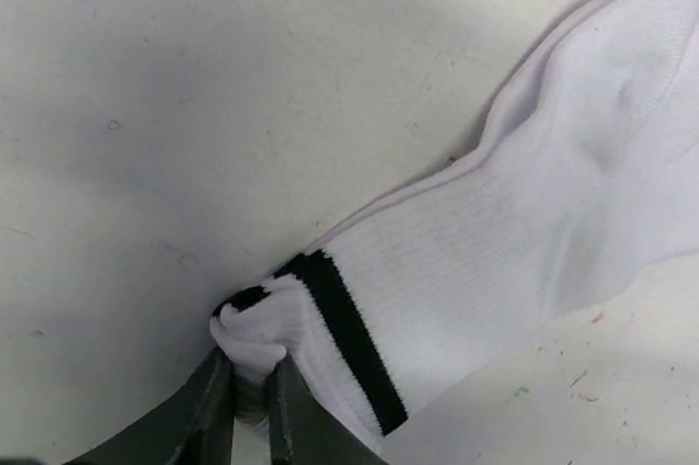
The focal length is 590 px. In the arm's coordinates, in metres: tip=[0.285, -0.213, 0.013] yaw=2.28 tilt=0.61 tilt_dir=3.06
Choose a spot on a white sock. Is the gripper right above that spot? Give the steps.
White sock: pixel (615, 163)
Going straight down, the gripper lands at: (251, 362)
Offset right in the image ~ 0.118 m
Offset up in the image ~ 0.039 m
Image right, in the arm's axes = (cos(yaw), sin(yaw)) = (cos(2.28), sin(2.28)) = (-0.651, 0.759)
Image up, in the arm's axes = (-sin(yaw), cos(yaw)) = (-0.759, -0.651)
Move = offset right * image right + offset up * image up = 0.118 * (-0.651, 0.759) + 0.039 * (-0.759, -0.651) = (-0.106, 0.064) m
New position = tip + move = (0.285, -0.213) + (-0.106, 0.064) = (0.179, -0.149) m
Length of the move = sqrt((-0.106)**2 + 0.064**2) = 0.124 m
Lined up (within 0.02 m)? 0.124 >= 0.02, so no
